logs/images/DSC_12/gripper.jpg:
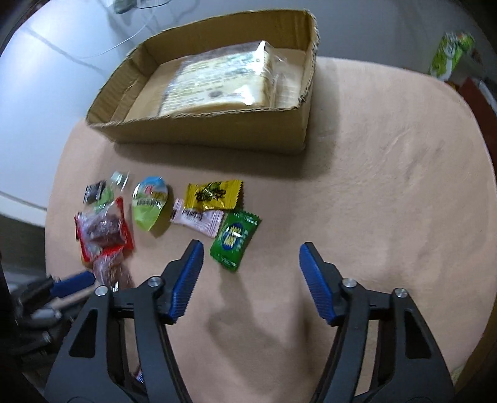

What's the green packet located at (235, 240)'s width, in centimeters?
2.4
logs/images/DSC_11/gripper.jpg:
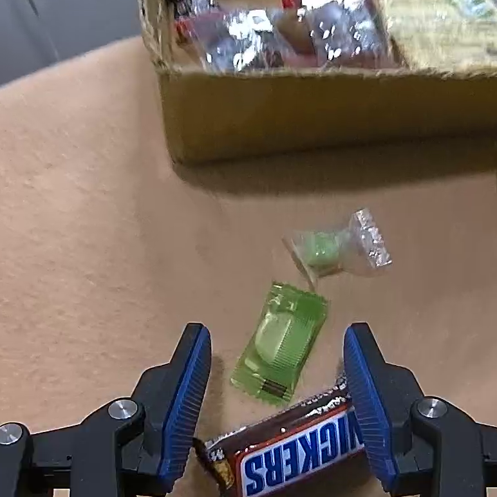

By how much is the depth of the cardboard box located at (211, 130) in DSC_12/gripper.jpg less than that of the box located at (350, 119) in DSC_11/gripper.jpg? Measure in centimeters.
2.7
